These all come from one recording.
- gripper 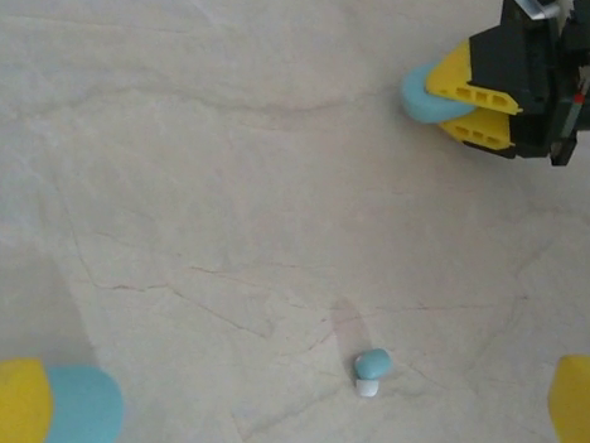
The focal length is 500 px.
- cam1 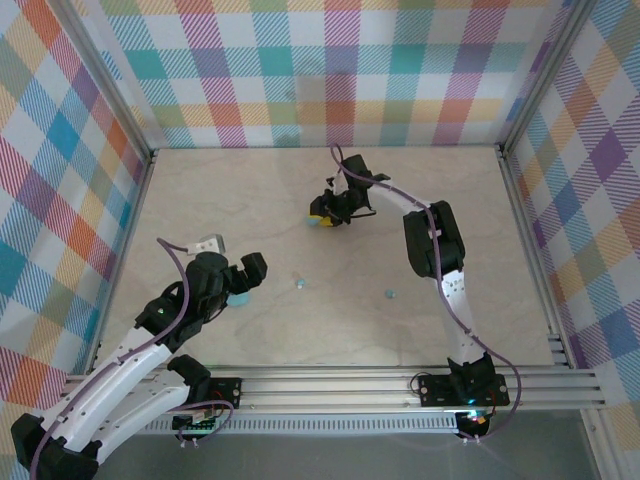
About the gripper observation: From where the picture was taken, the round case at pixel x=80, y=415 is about 8.0 inches away.
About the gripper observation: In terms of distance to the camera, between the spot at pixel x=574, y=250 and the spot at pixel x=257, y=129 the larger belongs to the spot at pixel x=574, y=250.
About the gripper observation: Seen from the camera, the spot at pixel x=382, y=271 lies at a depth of 12.6 inches.
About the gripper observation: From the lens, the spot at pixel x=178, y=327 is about 10.0 inches away.
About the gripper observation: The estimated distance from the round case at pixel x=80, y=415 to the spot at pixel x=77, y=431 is 0.2 inches.
